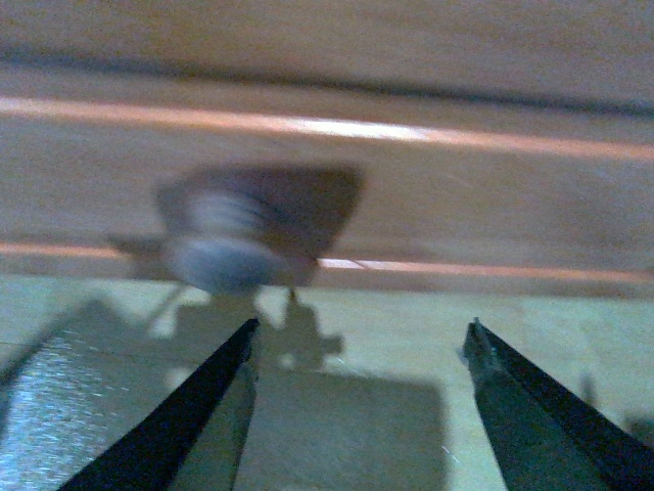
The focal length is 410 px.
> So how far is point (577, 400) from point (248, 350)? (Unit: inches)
2.6 in
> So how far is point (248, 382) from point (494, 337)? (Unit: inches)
2.2 in
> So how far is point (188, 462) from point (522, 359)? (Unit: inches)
2.7 in
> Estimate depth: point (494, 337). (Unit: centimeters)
9.5 cm
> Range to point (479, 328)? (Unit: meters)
0.096 m
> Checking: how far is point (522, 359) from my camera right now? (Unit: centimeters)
8.6 cm
